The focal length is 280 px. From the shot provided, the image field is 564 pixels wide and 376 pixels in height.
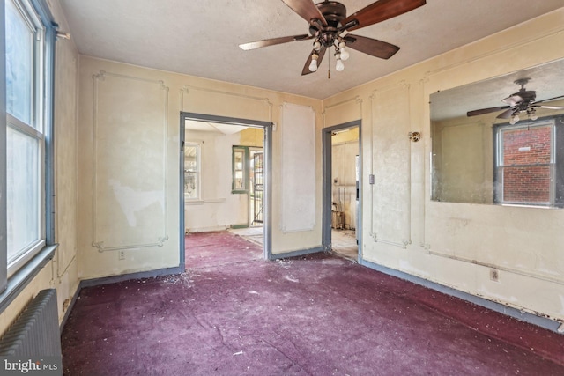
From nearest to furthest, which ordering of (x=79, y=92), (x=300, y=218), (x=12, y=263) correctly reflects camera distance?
1. (x=12, y=263)
2. (x=79, y=92)
3. (x=300, y=218)

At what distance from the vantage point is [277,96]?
4.47m

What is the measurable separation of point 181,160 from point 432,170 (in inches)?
122

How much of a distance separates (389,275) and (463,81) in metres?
2.43

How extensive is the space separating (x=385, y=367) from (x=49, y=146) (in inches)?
110

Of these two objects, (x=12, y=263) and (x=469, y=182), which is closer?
(x=12, y=263)

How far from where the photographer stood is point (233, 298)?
2.95 metres

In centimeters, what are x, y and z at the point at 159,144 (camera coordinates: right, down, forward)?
(-156, -55, 359)

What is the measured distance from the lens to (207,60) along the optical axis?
10.8 ft

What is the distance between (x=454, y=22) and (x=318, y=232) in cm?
339

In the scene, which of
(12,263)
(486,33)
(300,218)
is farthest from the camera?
(300,218)

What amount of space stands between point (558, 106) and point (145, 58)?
402 cm

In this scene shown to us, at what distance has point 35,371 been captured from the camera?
50.2 inches

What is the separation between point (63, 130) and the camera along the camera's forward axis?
96.1 inches

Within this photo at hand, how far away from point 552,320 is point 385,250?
172 centimetres

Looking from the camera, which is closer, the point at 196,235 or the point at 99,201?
the point at 99,201

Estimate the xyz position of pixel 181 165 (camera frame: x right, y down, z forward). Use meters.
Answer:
(-1.34, -0.29, 3.75)

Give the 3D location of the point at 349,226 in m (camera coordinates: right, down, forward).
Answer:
(1.67, 0.96, 7.02)

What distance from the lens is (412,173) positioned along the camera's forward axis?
346 cm

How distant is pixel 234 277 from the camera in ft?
11.7

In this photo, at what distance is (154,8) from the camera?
2322 mm

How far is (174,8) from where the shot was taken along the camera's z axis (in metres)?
2.32

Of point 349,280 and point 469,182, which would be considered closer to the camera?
point 469,182
